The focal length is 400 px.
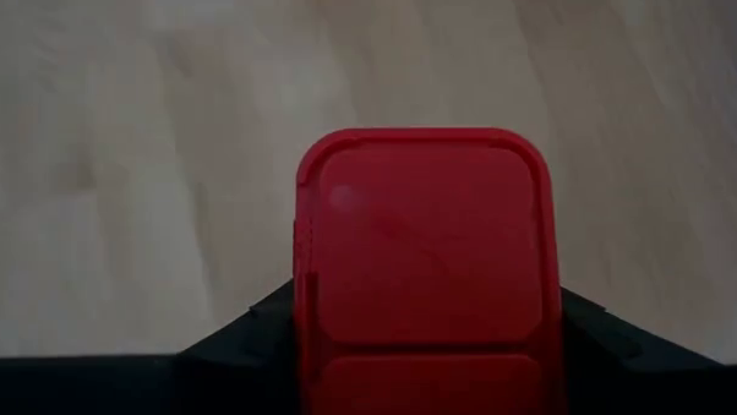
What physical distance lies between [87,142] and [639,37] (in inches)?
10.77

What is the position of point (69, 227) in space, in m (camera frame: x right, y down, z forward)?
(-0.145, 0.009, 0.193)

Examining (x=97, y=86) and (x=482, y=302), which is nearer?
(x=482, y=302)

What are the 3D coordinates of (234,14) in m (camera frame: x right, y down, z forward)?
(-0.067, -0.097, 0.200)

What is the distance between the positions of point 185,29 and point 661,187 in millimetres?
242

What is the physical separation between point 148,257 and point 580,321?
0.19 m

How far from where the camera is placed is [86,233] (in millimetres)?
192

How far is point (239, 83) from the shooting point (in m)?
0.20

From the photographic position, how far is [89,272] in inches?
7.48

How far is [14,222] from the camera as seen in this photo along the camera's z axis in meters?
0.20

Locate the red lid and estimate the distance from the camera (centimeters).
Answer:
(422, 233), 7.0 centimeters

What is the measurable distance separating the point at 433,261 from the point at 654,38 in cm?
19.4

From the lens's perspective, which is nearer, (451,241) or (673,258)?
(451,241)

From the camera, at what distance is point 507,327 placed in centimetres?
6.8

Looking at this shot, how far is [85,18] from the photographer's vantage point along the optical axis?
20.4 centimetres

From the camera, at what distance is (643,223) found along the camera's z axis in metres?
0.18

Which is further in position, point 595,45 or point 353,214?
point 595,45

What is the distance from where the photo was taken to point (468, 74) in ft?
0.62
